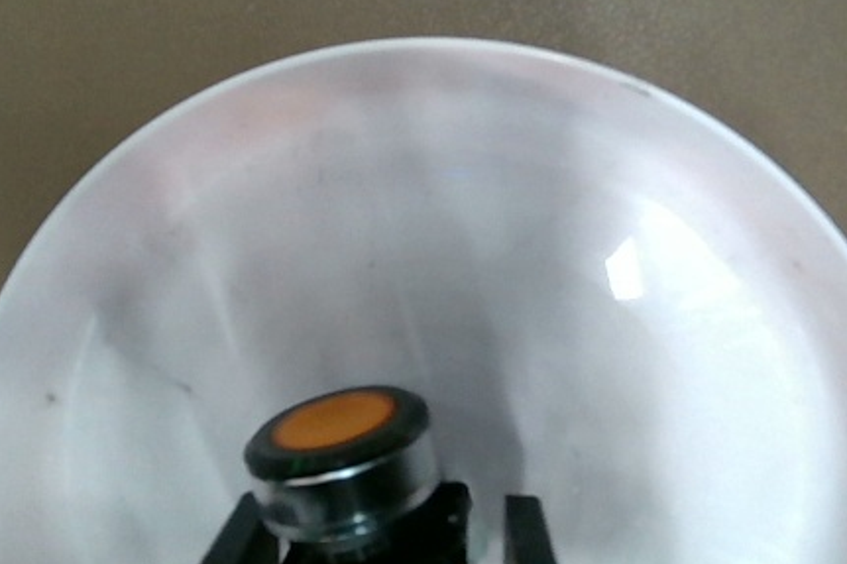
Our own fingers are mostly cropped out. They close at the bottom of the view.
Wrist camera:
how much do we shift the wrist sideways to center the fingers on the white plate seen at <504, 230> The left/right gap between the gripper fingers and the white plate seen at <504, 230> measures 0.022 m to the right.
